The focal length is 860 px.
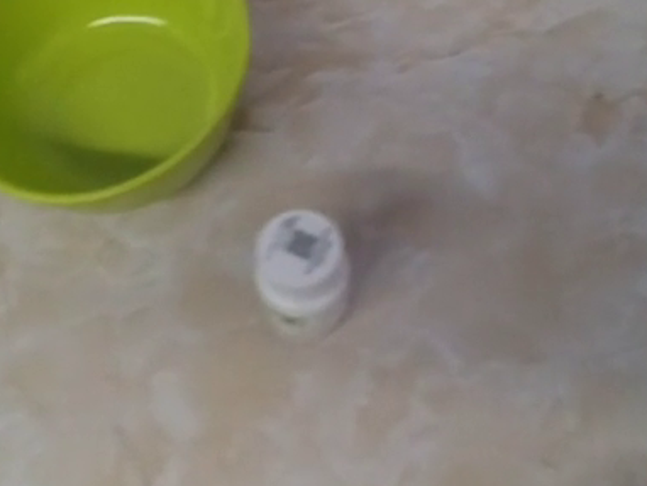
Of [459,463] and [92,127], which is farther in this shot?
[92,127]

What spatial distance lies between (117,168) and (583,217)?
0.171 m

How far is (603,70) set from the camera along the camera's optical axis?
1.064 feet

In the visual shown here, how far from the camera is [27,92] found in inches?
12.52

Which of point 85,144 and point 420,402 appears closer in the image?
point 420,402

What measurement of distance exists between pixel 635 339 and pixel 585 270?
0.098 ft

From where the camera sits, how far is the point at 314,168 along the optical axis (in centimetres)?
31.8

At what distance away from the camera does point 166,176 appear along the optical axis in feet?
0.890

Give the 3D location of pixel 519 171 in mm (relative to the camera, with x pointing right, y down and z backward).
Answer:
(72, -26, -312)

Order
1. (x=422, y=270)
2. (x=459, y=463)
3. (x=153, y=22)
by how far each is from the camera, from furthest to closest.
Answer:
(x=153, y=22) > (x=422, y=270) > (x=459, y=463)

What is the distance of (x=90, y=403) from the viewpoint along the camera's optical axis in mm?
293

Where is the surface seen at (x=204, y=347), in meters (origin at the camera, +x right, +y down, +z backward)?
(-0.041, 0.037, -0.297)

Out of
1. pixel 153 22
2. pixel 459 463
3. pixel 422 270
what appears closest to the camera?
pixel 459 463

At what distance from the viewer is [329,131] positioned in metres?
0.323

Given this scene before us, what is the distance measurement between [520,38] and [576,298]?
0.351 feet

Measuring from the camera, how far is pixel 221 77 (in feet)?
1.015

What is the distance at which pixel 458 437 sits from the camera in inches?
11.09

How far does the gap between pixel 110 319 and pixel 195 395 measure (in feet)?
0.138

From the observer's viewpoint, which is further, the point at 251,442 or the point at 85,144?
the point at 85,144

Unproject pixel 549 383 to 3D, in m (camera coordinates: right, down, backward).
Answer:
(0.076, 0.047, -0.286)

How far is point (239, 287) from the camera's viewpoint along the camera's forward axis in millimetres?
304

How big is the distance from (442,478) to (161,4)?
0.658ft

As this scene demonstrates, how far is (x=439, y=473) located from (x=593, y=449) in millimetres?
52
